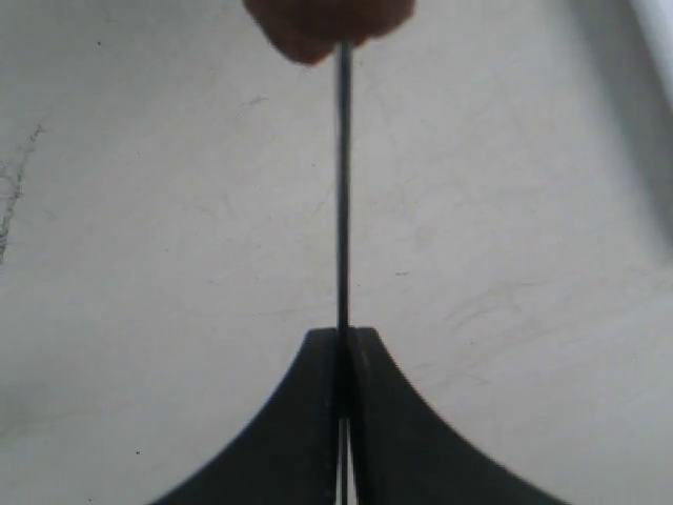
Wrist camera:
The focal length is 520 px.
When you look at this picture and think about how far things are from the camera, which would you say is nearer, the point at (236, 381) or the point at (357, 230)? the point at (357, 230)
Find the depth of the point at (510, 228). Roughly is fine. approx. 19 cm
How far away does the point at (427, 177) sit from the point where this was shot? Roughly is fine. approx. 18 cm
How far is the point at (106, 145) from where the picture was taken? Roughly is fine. approx. 18 cm
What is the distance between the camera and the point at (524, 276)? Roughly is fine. approx. 20 cm
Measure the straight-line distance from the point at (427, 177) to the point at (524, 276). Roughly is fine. approx. 6 cm
